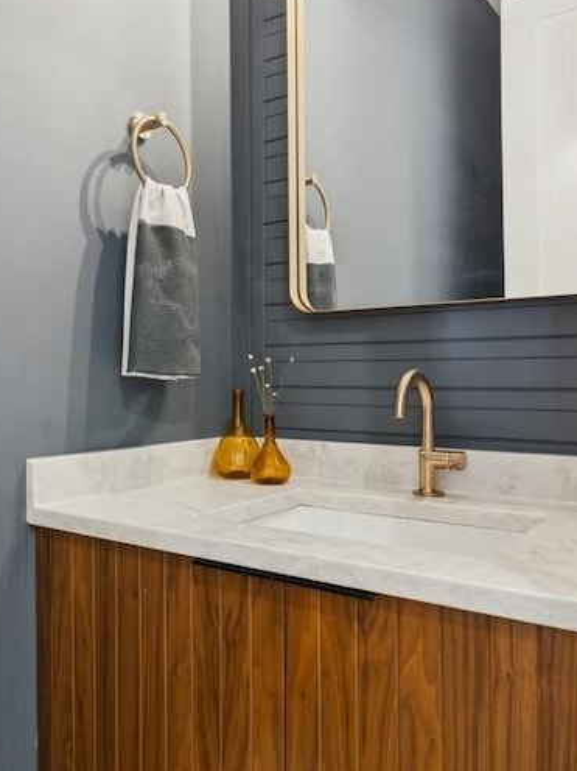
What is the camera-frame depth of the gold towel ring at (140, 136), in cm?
149.1
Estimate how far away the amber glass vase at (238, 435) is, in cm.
161.0
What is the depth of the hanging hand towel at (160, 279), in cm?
144.4
